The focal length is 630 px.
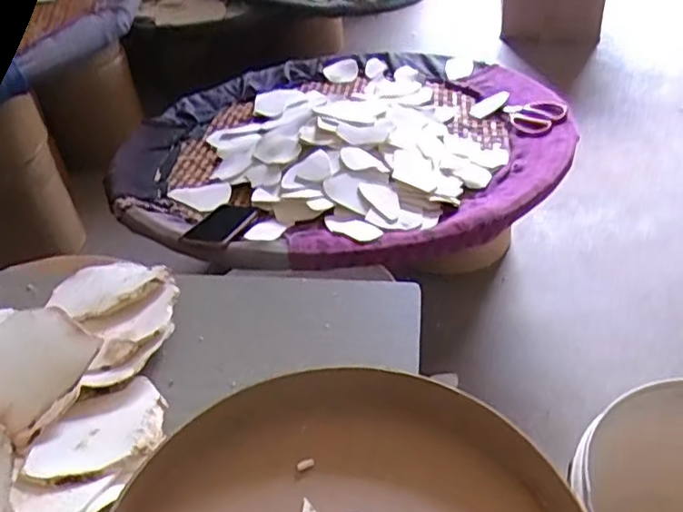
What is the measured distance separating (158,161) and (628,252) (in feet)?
3.09

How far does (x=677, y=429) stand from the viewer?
2.464 feet

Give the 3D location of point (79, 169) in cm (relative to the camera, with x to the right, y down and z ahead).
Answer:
(-71.2, -23.6, 172.4)

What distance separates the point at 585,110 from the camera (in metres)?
1.29

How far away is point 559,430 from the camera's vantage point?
1.04 metres

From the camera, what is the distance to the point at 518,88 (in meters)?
1.22

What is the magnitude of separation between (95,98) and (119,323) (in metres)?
1.21

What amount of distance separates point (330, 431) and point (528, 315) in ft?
2.59

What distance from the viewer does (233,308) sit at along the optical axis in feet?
1.98

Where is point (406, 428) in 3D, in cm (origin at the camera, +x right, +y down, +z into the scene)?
(4.9, 13.0, 47.8)

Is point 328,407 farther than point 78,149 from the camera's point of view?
No

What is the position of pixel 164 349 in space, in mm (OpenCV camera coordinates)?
(-161, 86, 579)

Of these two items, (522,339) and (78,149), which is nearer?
(522,339)

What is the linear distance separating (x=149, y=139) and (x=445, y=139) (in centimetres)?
62.1

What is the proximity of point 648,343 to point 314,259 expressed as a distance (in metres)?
0.64

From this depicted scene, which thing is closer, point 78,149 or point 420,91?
point 420,91

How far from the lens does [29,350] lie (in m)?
0.48

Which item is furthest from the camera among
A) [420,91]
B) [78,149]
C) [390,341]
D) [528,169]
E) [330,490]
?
[78,149]

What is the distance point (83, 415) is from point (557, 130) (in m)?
0.89

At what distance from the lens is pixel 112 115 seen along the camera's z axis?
1.64 meters

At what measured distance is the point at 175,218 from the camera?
1075 millimetres

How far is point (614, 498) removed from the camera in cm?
83.7

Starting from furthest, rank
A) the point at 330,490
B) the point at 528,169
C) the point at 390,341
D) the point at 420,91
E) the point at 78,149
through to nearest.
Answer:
the point at 78,149 → the point at 420,91 → the point at 528,169 → the point at 390,341 → the point at 330,490
